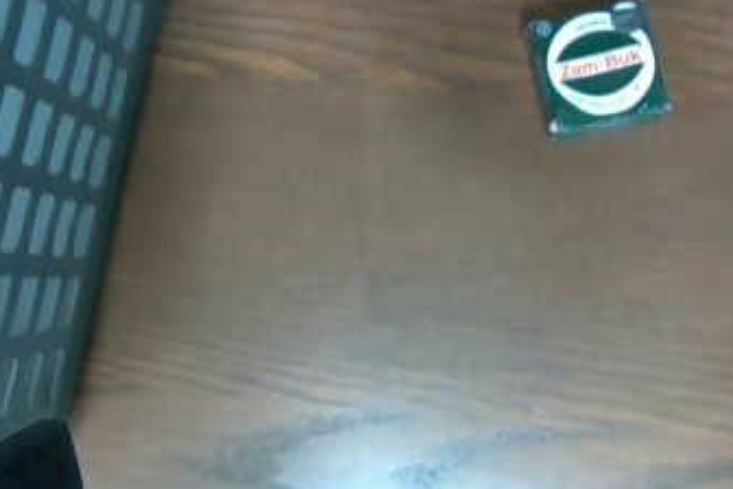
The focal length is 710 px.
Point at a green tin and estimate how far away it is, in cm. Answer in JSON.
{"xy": [592, 53], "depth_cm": 37.6}
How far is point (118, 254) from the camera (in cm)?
40.6
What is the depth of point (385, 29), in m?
0.411
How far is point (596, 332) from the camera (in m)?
0.382
